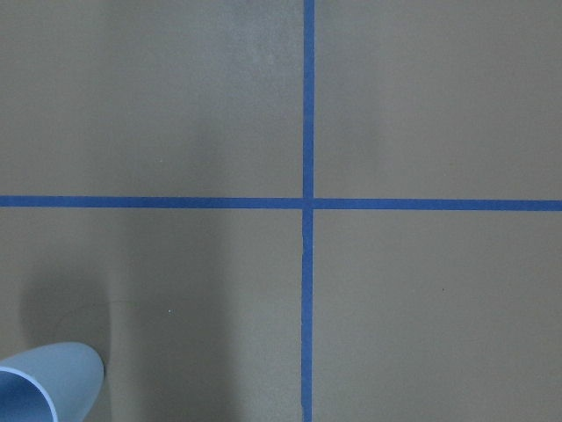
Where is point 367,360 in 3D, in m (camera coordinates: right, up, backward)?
(0.079, -0.138, -0.373)

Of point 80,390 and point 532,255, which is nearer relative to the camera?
point 80,390

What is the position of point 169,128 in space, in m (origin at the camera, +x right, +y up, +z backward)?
(-0.104, 0.075, -0.375)

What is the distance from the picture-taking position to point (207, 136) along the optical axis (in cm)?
37.6

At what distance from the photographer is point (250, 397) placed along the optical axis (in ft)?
1.214

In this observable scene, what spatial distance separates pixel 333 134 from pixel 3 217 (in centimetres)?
31.2

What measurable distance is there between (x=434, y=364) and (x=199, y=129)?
0.307m

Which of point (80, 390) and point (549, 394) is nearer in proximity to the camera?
point (80, 390)

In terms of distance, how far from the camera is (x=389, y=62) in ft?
1.251

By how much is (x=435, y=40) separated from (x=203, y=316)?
338mm

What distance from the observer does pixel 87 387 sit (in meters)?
0.326

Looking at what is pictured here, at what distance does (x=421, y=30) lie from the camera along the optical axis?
38.3 cm

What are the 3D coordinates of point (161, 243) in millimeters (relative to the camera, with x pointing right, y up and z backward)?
(-110, -32, -372)

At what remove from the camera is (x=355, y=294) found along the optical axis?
374 mm

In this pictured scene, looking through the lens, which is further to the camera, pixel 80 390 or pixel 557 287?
pixel 557 287

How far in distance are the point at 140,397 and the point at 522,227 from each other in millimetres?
386

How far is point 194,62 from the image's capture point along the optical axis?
378mm

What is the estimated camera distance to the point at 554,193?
1.247ft

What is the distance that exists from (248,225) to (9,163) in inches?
8.92

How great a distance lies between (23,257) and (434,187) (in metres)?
0.384

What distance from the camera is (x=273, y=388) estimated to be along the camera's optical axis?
37.1cm
